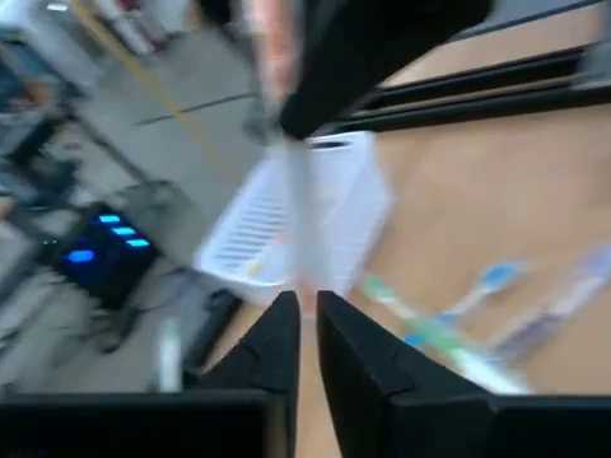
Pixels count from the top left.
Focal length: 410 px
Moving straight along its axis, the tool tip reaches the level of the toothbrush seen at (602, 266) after 17 cm.
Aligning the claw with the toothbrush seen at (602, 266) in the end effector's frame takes 23 cm right and 7 cm down.
